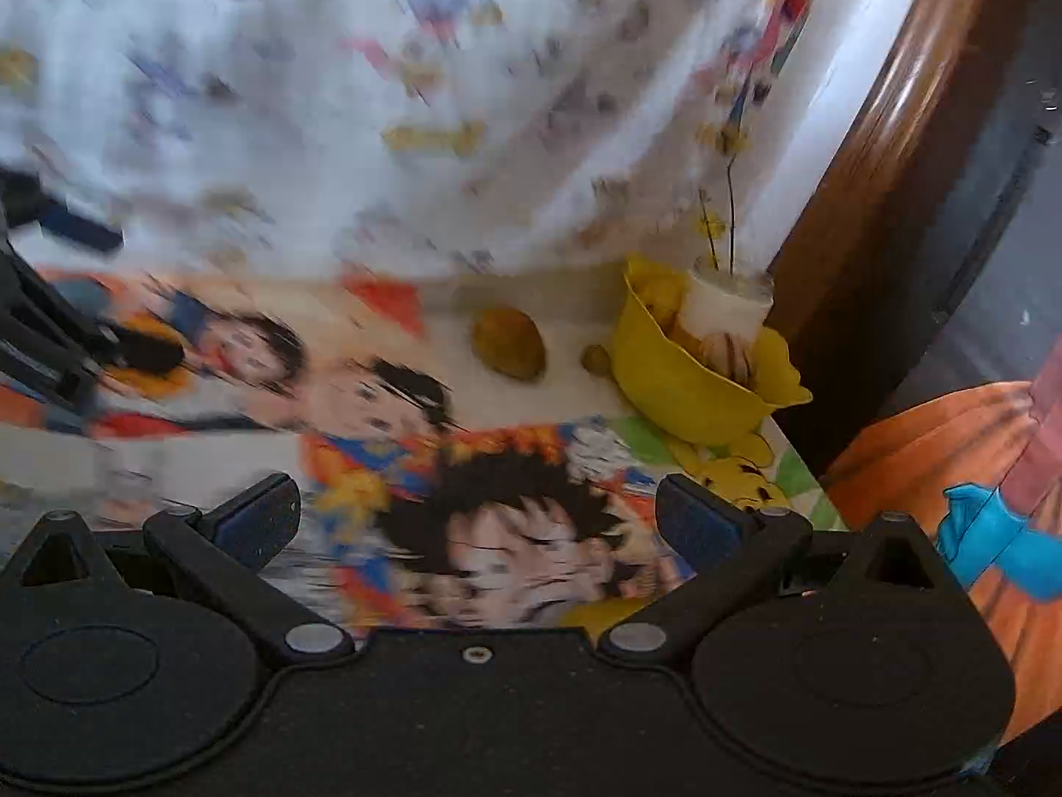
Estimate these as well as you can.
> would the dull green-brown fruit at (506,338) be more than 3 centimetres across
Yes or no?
yes
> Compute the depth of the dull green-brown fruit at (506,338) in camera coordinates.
0.470 metres, roughly.
